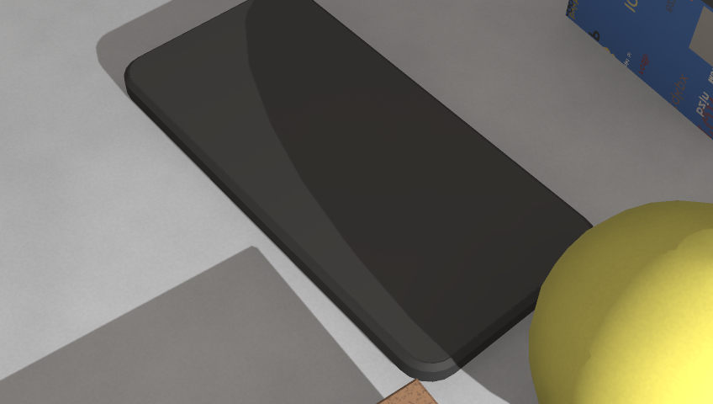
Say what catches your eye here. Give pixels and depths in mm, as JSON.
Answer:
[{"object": "phone", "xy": [360, 178], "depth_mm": 287}]

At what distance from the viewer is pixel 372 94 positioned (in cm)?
30.8

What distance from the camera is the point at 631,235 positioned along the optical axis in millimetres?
210

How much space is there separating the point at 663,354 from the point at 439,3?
0.184 m

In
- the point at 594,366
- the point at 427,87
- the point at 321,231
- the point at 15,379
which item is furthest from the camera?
the point at 427,87

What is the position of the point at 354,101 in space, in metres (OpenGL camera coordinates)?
(-0.001, 0.030, -0.306)

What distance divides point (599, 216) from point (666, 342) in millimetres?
99

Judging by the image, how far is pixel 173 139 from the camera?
0.303 m

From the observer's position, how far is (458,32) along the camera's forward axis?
0.338 meters

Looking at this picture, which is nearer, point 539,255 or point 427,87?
point 539,255

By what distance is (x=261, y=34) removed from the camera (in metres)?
0.324

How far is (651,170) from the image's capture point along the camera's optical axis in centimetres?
30.2

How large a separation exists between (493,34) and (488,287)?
4.24 inches

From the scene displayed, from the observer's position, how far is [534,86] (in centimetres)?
32.3

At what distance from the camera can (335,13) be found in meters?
0.344

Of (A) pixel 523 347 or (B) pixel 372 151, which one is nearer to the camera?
(A) pixel 523 347

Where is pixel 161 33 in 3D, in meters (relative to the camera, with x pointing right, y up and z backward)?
(-0.064, 0.056, -0.336)

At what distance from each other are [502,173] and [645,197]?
0.142 ft
